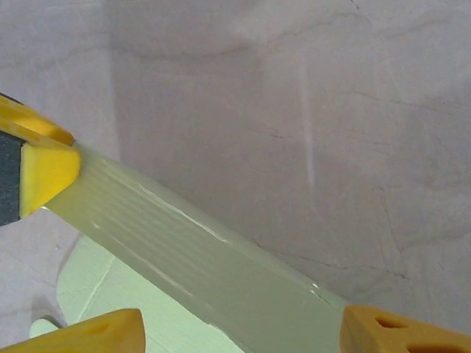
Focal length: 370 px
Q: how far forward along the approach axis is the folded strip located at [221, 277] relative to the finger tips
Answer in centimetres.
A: 6.1
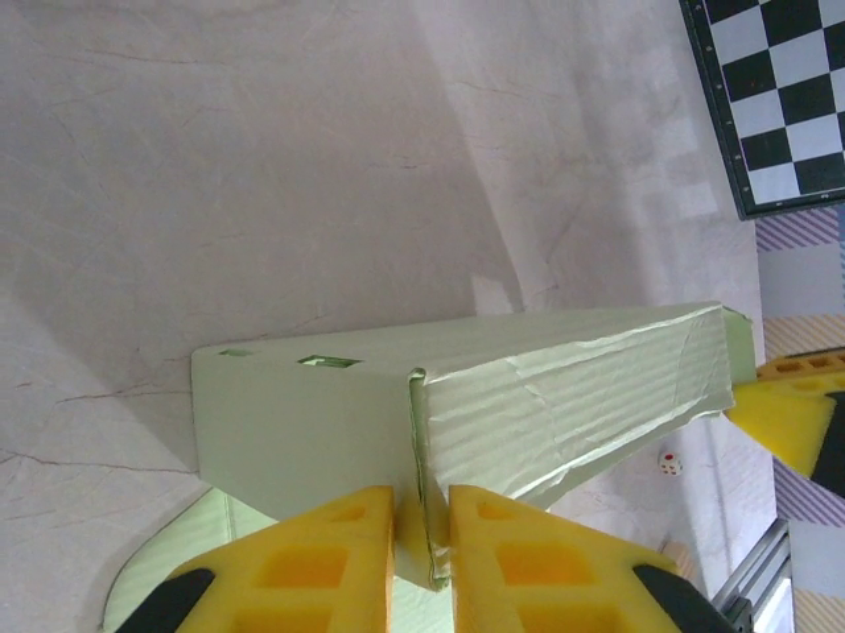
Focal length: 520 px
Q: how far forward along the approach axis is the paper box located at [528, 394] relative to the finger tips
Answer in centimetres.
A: 2.5
